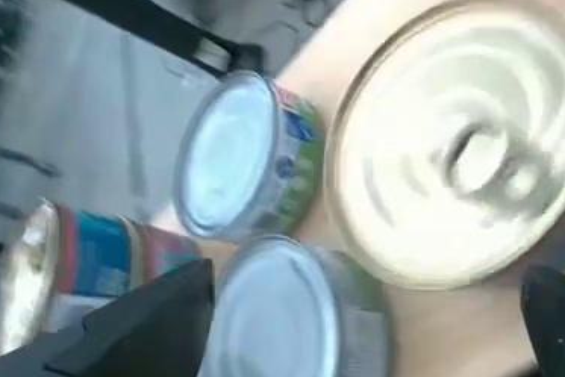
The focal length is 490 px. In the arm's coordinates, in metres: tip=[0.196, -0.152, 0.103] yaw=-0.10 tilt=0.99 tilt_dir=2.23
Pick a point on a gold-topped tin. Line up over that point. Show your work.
Gold-topped tin: pixel (473, 146)
Going straight down, the gripper lands at: (452, 289)
Offset right in the image ≈ 0.008 m
Offset up in the image ≈ 0.038 m
Image right, in the arm's axes = (cos(yaw), sin(yaw)) = (cos(-0.10), sin(-0.10)) = (0.995, -0.100)
Image up, in the arm's axes = (-sin(yaw), cos(yaw)) = (0.100, 0.995)
Move = offset right × image right + offset up × image up = 0.008 × (0.995, -0.100) + 0.038 × (0.100, 0.995) = (0.012, 0.037) m
Goal = tip + move = (0.196, -0.152) + (0.012, 0.037) = (0.208, -0.115) m
Distance to move = √(0.012² + 0.037²) = 0.039 m
Lined up to begin with (within 0.02 m)? 0.039 ≥ 0.02, so no
